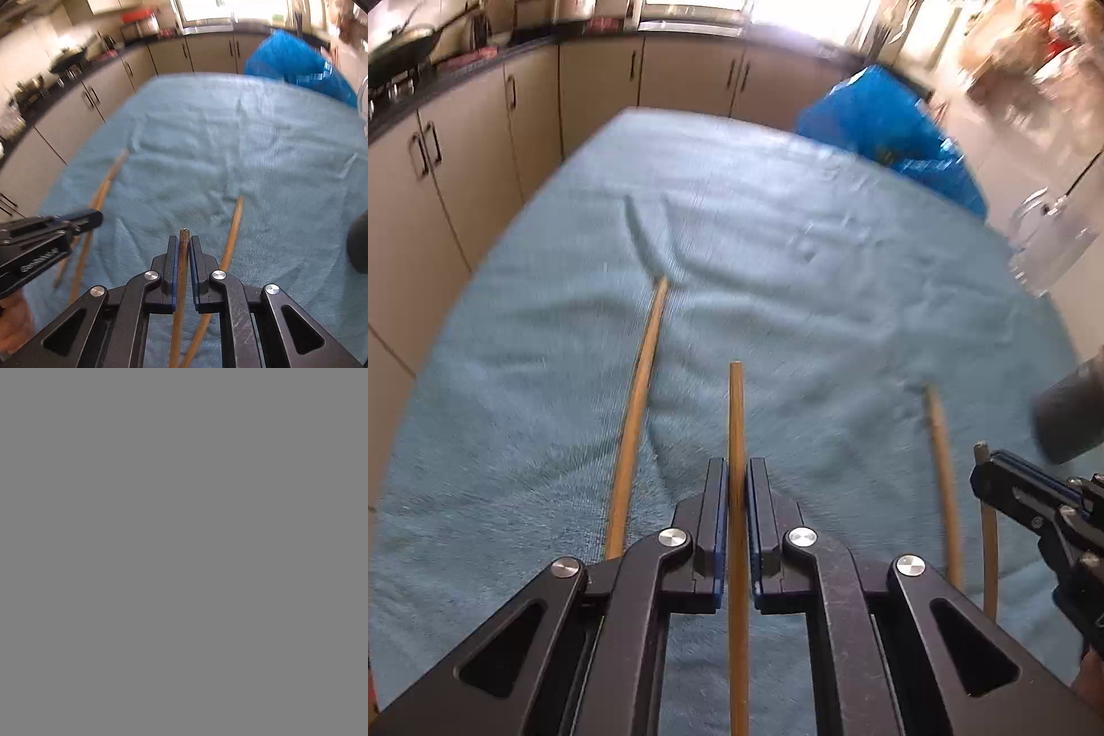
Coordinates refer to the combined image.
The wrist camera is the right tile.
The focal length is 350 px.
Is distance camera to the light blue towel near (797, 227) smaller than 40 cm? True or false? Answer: true
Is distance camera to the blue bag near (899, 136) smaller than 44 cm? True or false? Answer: false
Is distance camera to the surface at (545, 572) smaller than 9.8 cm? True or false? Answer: true
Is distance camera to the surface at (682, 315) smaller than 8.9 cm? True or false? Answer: false
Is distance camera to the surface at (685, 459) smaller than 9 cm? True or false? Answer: false
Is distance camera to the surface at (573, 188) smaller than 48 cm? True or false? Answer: true
